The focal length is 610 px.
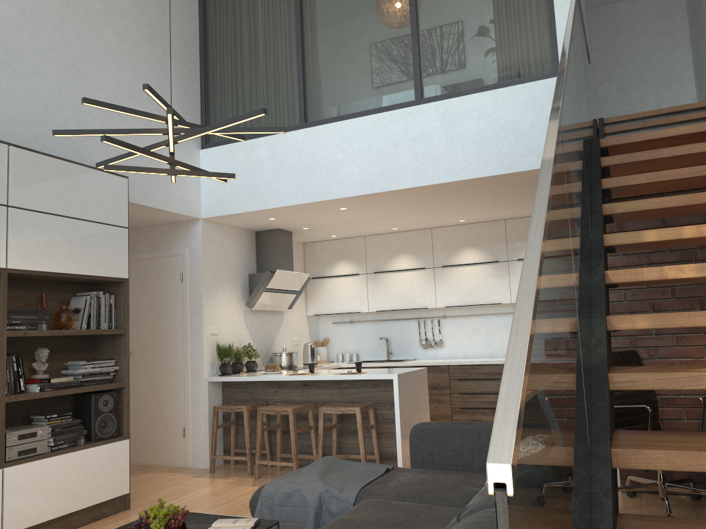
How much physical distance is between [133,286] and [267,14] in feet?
10.0

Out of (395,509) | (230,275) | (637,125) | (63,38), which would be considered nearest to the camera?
(395,509)

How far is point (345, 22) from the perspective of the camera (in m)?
5.61

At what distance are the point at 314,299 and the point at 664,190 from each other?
5.14 m

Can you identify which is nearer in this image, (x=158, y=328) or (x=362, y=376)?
(x=362, y=376)

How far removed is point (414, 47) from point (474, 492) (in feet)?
12.4

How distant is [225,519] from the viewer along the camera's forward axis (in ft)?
9.37

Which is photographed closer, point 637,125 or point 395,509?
point 395,509

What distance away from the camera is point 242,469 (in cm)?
566

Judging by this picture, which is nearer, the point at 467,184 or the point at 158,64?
the point at 467,184

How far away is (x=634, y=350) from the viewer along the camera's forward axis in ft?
14.1

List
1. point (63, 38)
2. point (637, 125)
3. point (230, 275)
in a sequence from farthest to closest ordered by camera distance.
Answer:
point (230, 275) > point (637, 125) > point (63, 38)

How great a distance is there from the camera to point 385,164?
5.27m

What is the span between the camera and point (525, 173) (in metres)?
4.85

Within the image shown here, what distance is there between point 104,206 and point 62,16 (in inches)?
61.7

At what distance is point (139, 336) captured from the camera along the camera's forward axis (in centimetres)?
624

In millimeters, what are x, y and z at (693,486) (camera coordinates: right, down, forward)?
(2245, 1467, 4034)

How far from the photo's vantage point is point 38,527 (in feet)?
12.5

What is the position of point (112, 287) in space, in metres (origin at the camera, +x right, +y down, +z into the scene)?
(-1.85, 0.18, 4.68)

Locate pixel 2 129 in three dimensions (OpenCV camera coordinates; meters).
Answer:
(-2.39, -0.92, 4.17)

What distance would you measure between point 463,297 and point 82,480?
4363 mm

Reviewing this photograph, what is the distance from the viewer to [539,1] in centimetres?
488

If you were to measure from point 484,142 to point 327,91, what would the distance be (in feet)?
5.23
